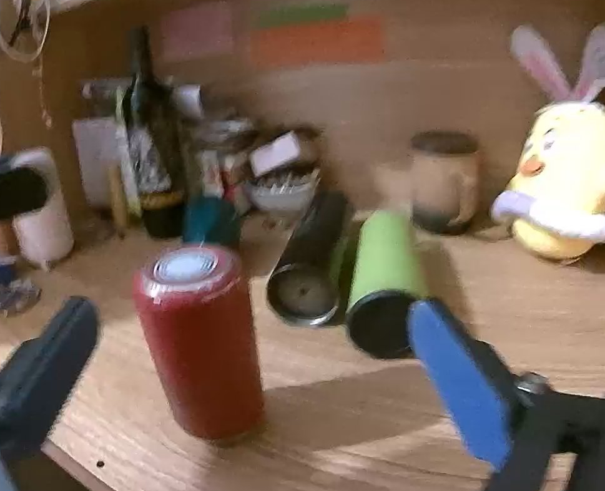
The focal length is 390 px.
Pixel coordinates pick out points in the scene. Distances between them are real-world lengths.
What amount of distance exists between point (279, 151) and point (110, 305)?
0.304 metres

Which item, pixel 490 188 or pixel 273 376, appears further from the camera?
pixel 490 188

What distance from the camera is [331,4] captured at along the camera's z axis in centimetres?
46.8

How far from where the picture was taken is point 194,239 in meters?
0.406

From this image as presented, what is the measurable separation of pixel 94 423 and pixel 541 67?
589mm

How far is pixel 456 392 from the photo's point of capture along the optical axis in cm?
8.9

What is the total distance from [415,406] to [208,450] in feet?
0.473

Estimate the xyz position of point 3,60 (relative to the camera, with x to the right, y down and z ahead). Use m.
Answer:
(-0.419, -0.252, 0.374)

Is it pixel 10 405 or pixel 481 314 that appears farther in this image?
pixel 481 314

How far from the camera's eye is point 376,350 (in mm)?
296

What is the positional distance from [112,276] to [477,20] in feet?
1.892

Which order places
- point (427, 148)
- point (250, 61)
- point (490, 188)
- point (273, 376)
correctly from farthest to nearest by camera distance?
point (250, 61) > point (490, 188) > point (427, 148) > point (273, 376)

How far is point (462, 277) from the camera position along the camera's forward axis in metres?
0.393

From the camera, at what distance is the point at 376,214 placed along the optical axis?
415 mm

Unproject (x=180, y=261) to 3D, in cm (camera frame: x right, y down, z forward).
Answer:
(-6.3, 0.9, 19.3)

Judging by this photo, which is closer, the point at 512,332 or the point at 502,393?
the point at 502,393

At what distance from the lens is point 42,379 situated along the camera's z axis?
0.072m

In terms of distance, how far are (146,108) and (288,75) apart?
8.81 inches

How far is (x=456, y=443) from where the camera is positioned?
21.7cm

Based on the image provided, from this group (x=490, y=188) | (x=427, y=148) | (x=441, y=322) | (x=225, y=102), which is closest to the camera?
(x=441, y=322)

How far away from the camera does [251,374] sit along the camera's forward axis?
20.8 cm

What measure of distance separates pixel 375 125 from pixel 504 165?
0.198m

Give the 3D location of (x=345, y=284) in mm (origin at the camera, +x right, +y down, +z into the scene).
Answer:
(43, 39, 382)
